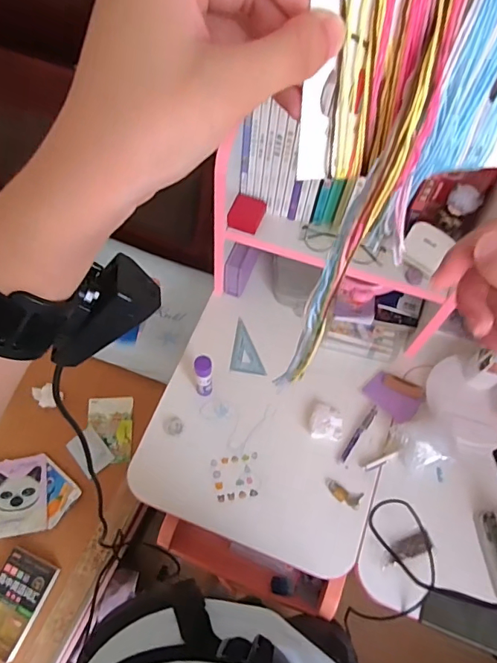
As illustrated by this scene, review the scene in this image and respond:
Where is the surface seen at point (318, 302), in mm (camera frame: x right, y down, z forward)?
(36, -14, 244)

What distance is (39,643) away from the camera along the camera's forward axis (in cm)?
75.9

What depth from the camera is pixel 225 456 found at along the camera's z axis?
0.786 meters

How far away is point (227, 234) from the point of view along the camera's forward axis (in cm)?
80.7

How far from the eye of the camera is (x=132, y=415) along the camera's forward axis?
3.226 feet

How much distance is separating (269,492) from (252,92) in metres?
0.696

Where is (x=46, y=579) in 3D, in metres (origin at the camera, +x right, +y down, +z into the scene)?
(-0.383, 0.472, 0.799)

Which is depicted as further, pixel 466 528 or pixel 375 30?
pixel 466 528

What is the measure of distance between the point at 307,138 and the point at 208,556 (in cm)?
79.3

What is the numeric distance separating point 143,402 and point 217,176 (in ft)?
1.710

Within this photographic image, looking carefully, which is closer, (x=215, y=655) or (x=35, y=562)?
(x=215, y=655)

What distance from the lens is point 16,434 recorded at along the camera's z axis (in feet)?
3.109

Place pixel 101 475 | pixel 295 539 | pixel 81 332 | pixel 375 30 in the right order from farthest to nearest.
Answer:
pixel 101 475, pixel 295 539, pixel 81 332, pixel 375 30

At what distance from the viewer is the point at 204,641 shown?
36.6 cm

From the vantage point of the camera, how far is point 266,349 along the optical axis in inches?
35.22

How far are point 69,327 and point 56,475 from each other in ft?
2.641

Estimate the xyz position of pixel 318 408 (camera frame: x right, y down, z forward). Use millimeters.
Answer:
(123, 141, 829)

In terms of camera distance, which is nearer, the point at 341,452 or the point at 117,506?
the point at 341,452

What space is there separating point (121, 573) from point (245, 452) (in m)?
0.537

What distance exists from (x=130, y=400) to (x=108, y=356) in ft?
0.369

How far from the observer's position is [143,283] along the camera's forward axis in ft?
0.807

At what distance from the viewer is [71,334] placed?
23.8 cm

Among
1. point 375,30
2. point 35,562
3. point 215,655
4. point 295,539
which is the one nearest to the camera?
point 375,30
